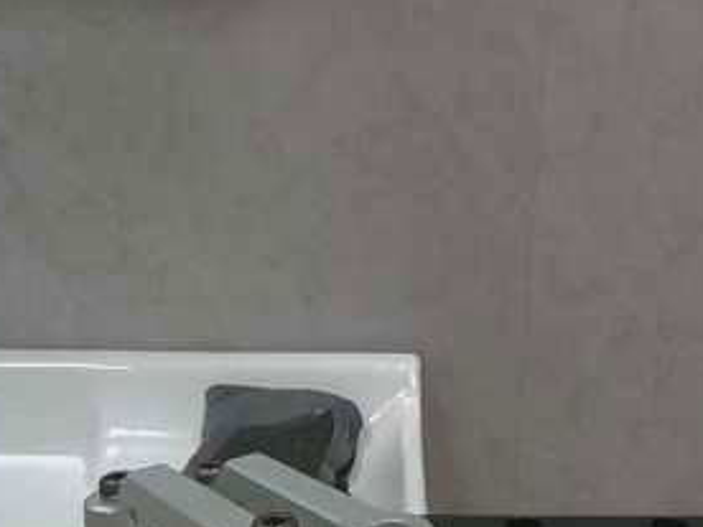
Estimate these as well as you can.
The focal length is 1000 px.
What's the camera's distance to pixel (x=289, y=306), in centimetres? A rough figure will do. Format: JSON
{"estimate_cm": 73}

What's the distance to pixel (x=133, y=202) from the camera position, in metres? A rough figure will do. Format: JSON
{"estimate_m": 0.71}

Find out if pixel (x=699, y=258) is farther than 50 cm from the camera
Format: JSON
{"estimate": true}

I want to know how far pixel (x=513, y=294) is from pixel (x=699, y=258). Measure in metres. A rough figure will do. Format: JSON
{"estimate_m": 0.14}

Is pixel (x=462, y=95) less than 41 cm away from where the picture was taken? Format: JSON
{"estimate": false}

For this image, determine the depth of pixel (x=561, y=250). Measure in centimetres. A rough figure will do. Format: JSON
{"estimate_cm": 71}

